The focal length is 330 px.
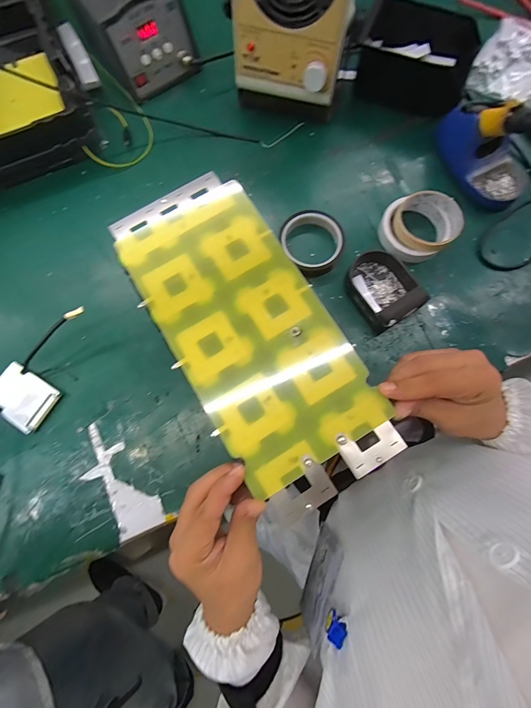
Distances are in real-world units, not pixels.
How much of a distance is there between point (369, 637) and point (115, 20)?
74.8cm

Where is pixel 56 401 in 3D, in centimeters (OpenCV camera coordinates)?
(-27.2, 6.2, 42.4)

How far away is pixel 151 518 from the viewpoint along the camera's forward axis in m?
0.390

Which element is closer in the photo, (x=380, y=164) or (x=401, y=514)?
(x=401, y=514)

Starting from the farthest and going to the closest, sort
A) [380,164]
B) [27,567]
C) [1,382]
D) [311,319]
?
[380,164]
[1,382]
[27,567]
[311,319]

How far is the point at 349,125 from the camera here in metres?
0.506

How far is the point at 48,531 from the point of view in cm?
38.9

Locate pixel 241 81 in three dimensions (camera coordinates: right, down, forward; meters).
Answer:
(-0.033, -0.386, 0.462)

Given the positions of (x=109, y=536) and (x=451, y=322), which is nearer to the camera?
(x=109, y=536)

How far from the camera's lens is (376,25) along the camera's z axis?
482 millimetres

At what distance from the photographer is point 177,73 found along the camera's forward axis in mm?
513

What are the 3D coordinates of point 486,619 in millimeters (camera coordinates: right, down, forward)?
(136, 163, 200)

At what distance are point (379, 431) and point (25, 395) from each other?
43.0cm

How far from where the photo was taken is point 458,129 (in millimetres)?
448

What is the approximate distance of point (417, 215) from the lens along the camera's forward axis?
476 mm

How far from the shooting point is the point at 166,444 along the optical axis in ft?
1.347

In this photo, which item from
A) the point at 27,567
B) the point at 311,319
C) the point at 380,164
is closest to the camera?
the point at 311,319

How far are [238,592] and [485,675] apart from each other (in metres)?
0.167

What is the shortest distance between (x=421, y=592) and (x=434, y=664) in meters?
0.043

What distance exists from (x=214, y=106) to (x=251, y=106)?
0.203ft

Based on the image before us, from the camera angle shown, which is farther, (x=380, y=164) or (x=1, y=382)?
(x=380, y=164)

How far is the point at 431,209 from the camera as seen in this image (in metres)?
0.458

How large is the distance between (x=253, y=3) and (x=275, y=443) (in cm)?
50.5
